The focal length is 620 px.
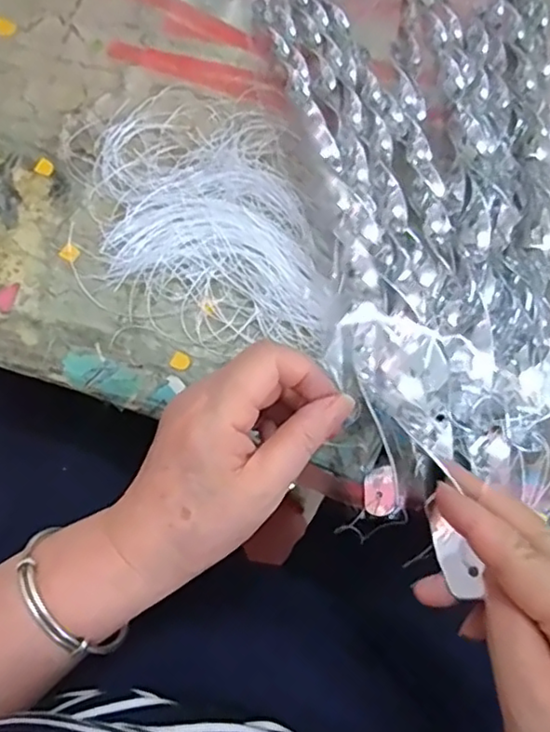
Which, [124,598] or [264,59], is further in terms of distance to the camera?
[264,59]

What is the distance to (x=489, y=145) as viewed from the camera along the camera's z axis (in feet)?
1.269

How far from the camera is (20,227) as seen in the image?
15.82 inches

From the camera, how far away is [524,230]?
34.2cm

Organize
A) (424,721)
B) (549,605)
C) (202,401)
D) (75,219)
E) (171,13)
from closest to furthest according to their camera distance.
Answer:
(549,605) < (202,401) < (424,721) < (75,219) < (171,13)

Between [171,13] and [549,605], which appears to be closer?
[549,605]

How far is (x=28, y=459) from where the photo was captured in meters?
0.448

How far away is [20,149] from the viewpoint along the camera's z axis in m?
0.416

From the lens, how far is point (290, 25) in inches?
16.95

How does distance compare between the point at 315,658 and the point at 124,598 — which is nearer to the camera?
the point at 124,598

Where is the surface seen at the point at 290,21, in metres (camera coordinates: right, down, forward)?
(0.011, -0.234, 0.432)

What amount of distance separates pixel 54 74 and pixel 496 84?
0.291 m

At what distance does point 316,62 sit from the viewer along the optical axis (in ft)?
1.378

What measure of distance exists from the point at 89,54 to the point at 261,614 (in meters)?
0.385

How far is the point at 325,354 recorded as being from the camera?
372 millimetres

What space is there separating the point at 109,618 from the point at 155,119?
310 mm

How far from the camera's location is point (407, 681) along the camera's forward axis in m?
0.373

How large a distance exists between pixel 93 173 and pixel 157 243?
0.220ft

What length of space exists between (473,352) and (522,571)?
0.137 metres

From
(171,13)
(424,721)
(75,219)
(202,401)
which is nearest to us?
(202,401)

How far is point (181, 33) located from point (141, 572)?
0.358 m

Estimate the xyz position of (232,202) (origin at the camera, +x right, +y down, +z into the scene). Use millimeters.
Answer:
(-27, -103, 397)

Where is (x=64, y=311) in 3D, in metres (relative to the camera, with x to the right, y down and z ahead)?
(-0.129, -0.033, 0.386)
